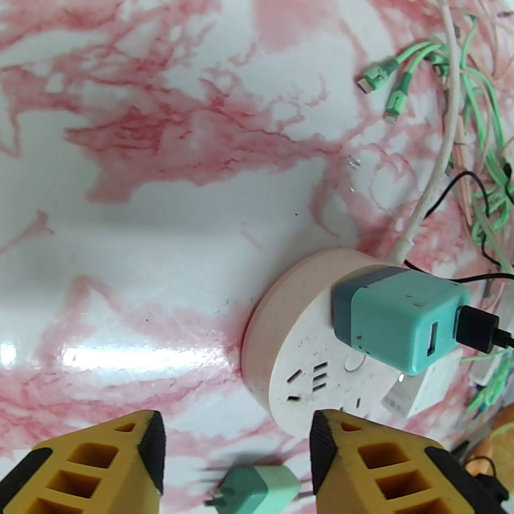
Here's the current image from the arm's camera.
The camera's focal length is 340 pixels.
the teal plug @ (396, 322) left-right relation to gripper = Right.
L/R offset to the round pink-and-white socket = 3.8 cm right.
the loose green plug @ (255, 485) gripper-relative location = 1.8 cm right, then 11.4 cm down, then 2.6 cm forward.
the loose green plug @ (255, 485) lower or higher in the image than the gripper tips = Lower.
